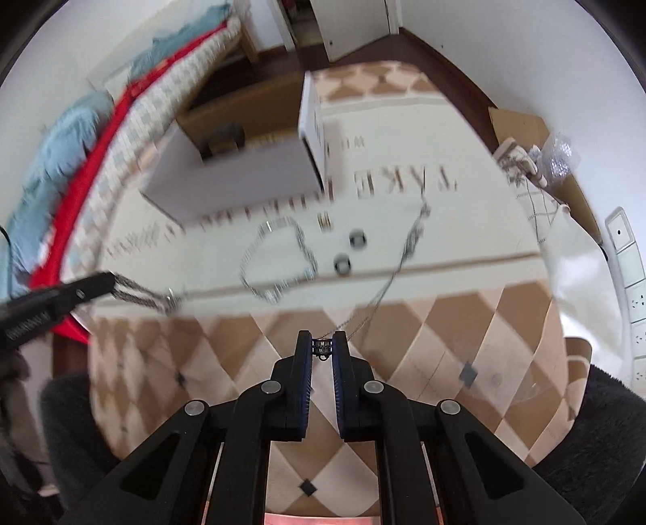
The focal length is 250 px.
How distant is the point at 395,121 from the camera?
0.785 ft

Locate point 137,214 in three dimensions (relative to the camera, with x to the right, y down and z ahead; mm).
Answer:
(-284, -94, 301)

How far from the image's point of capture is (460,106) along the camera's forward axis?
0.81 metres

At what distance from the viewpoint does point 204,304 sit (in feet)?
0.70

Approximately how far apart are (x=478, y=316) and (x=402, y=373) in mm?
71

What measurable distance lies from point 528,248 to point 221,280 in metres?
0.28

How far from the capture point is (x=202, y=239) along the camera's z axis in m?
0.24

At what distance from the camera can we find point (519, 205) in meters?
0.17

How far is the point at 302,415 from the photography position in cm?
6.7

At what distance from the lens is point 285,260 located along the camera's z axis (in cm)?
20.8

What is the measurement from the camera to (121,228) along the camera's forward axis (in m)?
0.30

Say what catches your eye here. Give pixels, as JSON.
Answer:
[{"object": "thin necklace", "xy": [411, 244]}]

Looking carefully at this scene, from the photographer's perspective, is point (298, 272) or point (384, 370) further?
point (298, 272)

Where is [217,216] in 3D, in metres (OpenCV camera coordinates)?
(-0.113, -0.063, 0.247)

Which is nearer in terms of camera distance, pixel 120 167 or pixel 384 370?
pixel 384 370

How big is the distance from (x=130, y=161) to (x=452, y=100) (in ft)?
4.16

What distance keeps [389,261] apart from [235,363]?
5.85 inches

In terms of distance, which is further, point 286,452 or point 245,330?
point 245,330
